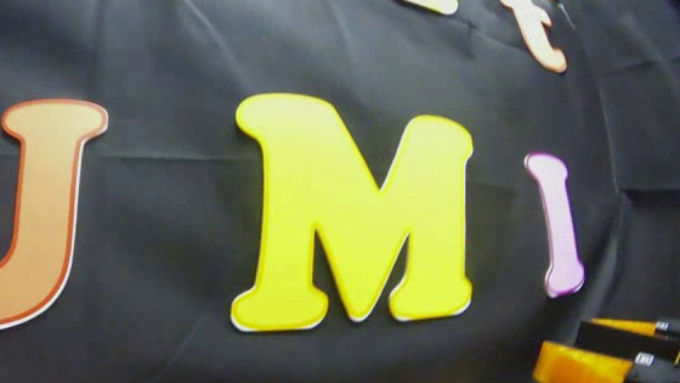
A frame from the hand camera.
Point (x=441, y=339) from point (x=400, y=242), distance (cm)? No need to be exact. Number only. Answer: 16
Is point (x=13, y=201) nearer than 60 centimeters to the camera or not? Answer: Yes.
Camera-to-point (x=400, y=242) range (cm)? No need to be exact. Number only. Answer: 47
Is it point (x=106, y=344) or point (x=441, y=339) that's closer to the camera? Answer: point (x=106, y=344)
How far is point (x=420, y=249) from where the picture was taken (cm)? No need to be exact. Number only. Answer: 48
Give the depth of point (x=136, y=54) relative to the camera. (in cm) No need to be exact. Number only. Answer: 39
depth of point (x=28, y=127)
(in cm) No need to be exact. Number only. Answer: 31
